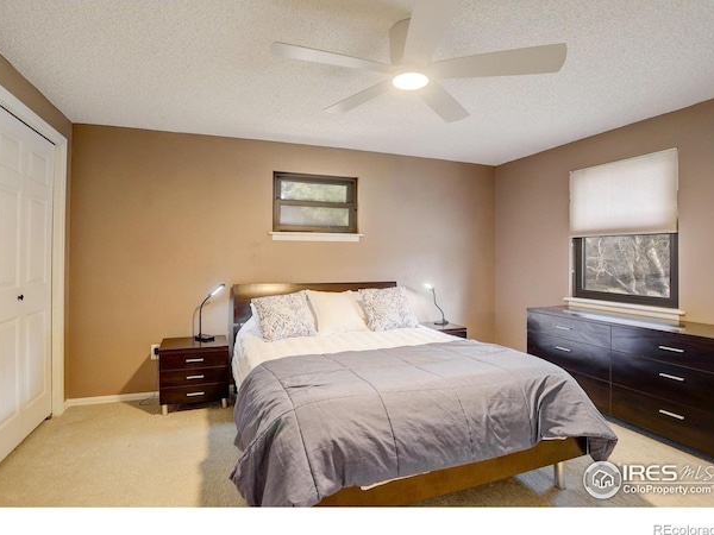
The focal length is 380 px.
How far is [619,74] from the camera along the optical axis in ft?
7.81

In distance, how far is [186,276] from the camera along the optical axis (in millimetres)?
3432

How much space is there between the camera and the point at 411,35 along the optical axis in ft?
5.21

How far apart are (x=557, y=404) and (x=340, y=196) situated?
9.12 ft

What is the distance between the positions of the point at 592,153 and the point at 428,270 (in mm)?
1912

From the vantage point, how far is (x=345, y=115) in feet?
10.1

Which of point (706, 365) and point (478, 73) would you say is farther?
point (706, 365)

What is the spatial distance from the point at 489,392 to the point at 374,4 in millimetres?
1928

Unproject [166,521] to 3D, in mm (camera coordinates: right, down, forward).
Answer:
(-375, 498, 735)

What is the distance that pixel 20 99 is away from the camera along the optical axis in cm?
233

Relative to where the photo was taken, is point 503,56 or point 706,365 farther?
point 706,365

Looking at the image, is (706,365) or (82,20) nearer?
(82,20)

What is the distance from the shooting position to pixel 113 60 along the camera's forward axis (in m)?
2.19

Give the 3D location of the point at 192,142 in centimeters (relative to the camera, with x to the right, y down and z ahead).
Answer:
(-152, -115, 345)

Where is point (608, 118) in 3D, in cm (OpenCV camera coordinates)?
(204, -121, 312)

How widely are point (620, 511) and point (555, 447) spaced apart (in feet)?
4.41

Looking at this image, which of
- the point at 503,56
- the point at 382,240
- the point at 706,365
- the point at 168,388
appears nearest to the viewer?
the point at 503,56

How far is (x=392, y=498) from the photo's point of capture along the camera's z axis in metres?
1.67

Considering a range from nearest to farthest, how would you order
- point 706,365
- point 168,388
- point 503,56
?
point 503,56 → point 706,365 → point 168,388

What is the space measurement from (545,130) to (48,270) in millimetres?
4264

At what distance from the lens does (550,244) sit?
13.1 feet

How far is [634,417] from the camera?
2.75 m

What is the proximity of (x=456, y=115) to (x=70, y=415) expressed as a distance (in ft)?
11.9
